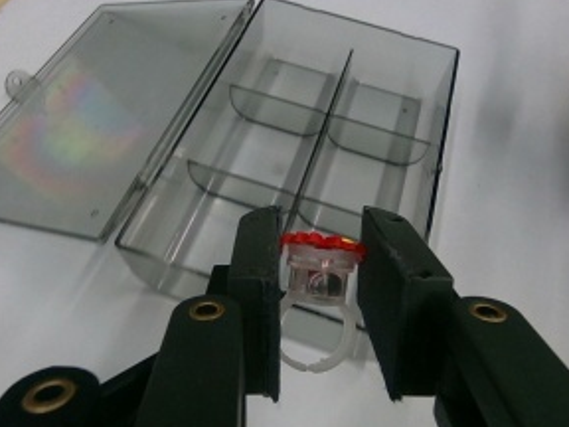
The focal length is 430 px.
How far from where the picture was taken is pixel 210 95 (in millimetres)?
225

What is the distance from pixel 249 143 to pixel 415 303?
20.0cm

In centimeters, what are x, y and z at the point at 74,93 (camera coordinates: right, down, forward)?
(-13.2, -7.5, 26.7)

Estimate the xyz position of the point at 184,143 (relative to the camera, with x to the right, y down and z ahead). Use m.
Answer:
(-0.049, -0.034, 0.210)

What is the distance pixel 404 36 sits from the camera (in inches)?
9.97

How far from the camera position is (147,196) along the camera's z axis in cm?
18.7

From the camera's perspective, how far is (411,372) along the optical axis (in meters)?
0.08

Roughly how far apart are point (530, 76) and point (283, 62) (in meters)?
0.18

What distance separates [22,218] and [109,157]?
2.19 inches

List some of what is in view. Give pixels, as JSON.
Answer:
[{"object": "toy ring", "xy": [319, 265]}]

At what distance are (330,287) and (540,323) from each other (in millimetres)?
182

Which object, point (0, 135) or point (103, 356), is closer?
point (103, 356)

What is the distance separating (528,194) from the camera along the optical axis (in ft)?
0.85

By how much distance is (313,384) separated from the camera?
0.20 metres

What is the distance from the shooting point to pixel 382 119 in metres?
0.28

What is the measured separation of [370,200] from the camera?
24.7cm

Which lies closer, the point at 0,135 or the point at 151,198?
the point at 151,198

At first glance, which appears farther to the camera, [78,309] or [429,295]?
[78,309]
